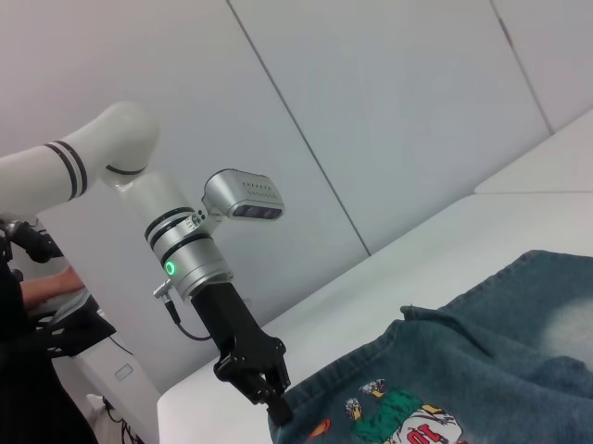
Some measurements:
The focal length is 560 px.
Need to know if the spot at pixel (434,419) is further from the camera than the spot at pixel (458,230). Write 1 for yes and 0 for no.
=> 0
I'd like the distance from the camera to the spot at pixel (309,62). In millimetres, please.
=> 845 mm
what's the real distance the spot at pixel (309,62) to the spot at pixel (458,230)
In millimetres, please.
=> 332 mm
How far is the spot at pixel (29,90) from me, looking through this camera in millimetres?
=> 745 mm
